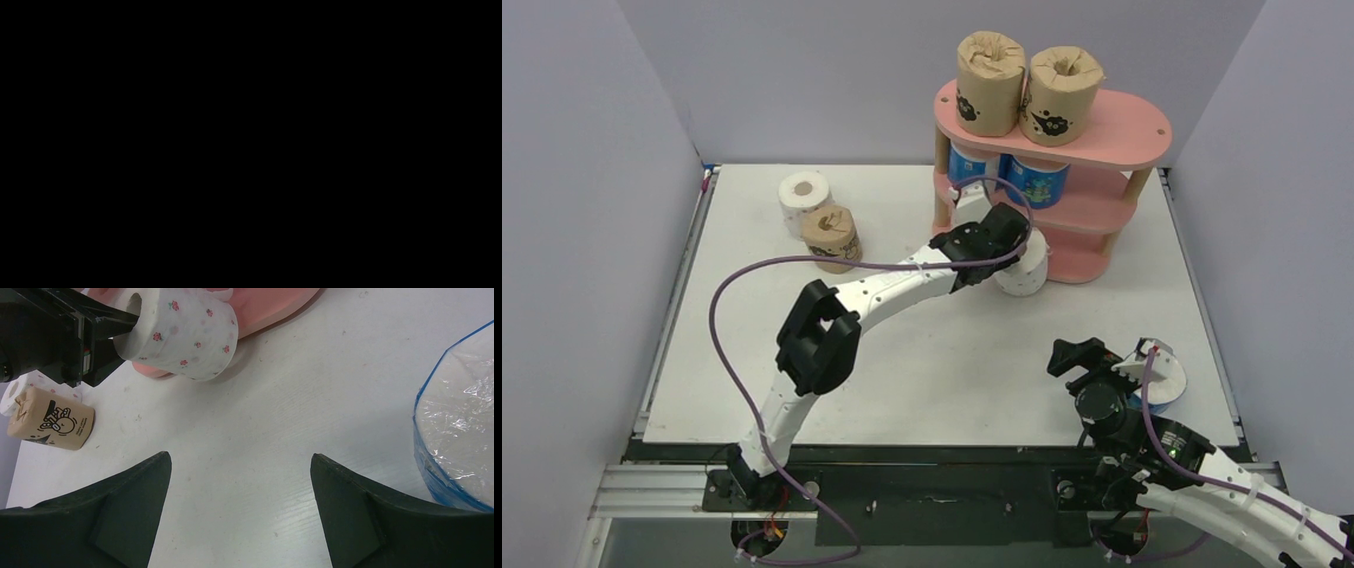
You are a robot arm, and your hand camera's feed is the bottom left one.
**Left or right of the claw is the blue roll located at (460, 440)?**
Hmm, right.

